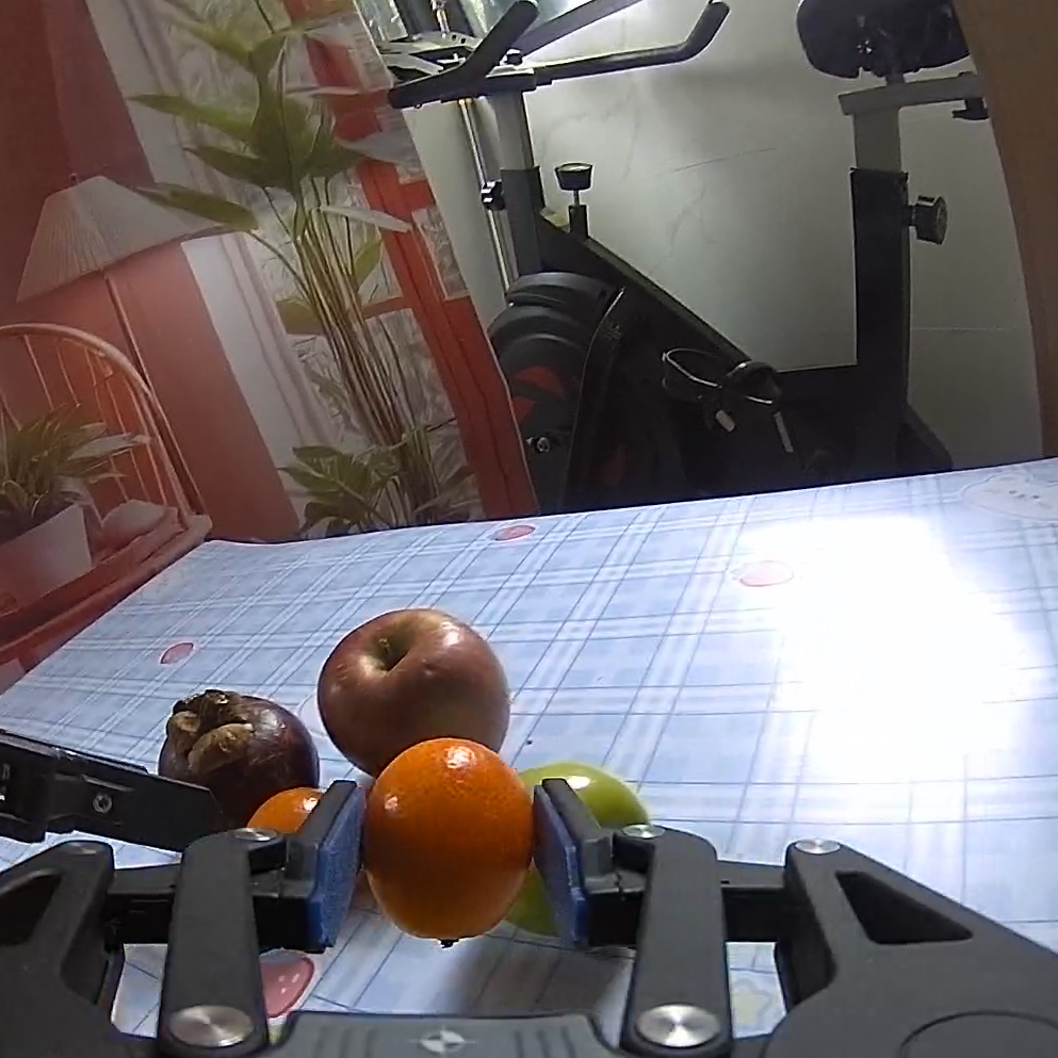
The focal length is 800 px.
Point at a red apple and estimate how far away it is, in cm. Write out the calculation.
Position in the image: (416, 674)
Edge pixels: (318, 707), (502, 668)
Span in the image = sqrt((502 - 318)^2 + (707 - 668)^2) = 188 px
Actual span ≈ 6.4 cm
Depth = focal length * actual span / span in the image = 800 * 6.4 / 188 = 27.2 cm
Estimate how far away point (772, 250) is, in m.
1.125
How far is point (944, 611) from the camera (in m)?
0.253
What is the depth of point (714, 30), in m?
0.875
